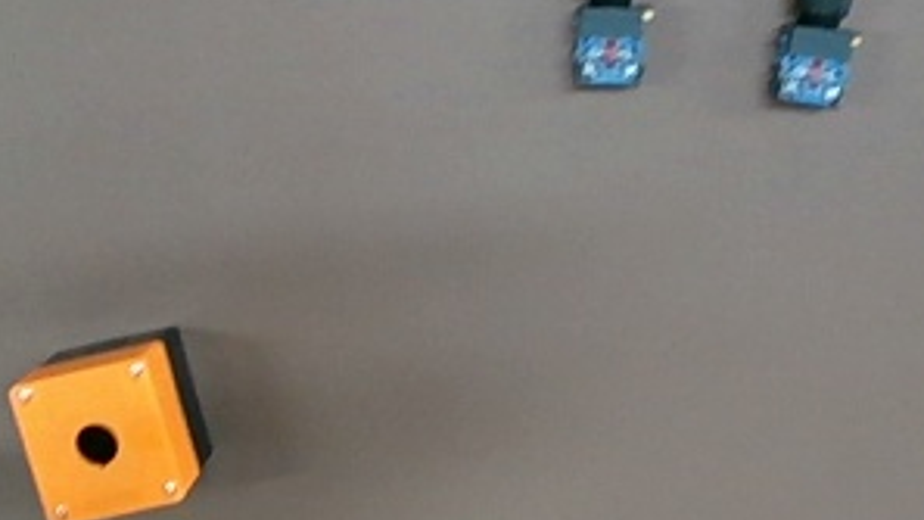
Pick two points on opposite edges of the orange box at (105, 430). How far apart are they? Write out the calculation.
Physical span ≈ 8.7 cm
Edge pixels: (27, 452), (198, 406)
Span in pixels = √((198 − 27)² + (452 − 406)²) = 177 px
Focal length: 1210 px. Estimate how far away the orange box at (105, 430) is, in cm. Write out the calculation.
Depth = focal length × physical span / span in pixels = 1210 × 8.7 / 177 = 59.5 cm
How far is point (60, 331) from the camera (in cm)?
65.9
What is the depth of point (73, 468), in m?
0.604
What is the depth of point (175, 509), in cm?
67.5
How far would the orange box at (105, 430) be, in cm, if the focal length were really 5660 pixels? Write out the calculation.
Depth = focal length × physical span / span in pixels = 5660 × 8.7 / 177 = 278.2 cm
